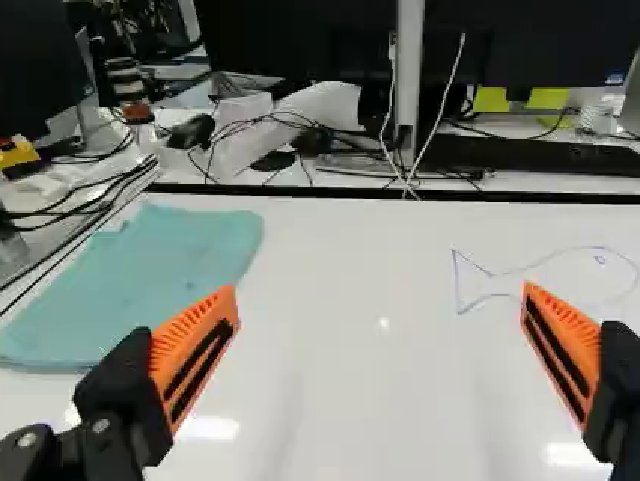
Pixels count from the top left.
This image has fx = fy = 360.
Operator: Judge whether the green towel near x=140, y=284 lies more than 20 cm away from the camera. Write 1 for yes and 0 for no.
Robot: 1
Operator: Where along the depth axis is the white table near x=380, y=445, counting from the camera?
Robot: Around 29.6 cm
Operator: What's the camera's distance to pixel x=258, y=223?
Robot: Around 53.6 cm
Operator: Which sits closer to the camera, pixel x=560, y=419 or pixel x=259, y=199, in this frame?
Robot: Pixel x=560, y=419
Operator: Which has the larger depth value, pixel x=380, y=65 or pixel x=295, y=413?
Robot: Pixel x=380, y=65
